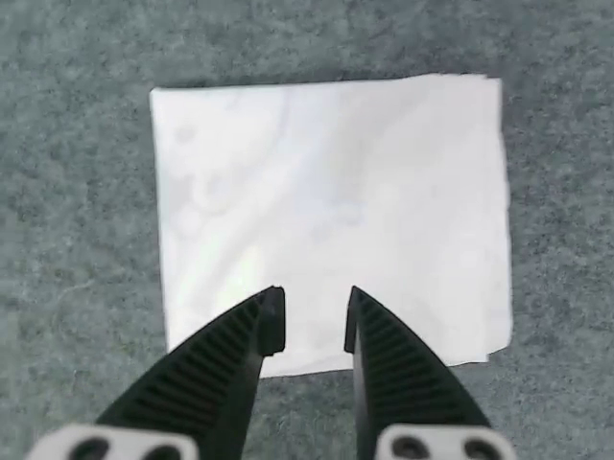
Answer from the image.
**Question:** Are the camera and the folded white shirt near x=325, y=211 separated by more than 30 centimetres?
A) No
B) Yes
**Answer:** A) No

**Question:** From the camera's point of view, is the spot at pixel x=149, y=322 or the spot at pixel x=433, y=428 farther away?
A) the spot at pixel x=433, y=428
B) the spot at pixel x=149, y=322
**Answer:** B) the spot at pixel x=149, y=322

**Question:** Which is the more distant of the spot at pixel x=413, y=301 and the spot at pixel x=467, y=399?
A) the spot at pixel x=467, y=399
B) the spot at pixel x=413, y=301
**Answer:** B) the spot at pixel x=413, y=301

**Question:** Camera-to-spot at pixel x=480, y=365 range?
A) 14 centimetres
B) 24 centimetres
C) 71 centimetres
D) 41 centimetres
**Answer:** B) 24 centimetres

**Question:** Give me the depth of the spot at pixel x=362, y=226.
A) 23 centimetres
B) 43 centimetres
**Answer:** A) 23 centimetres

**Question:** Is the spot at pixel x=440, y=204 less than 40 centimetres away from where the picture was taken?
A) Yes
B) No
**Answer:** A) Yes

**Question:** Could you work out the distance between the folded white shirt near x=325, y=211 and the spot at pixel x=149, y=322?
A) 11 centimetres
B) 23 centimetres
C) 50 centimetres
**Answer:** A) 11 centimetres

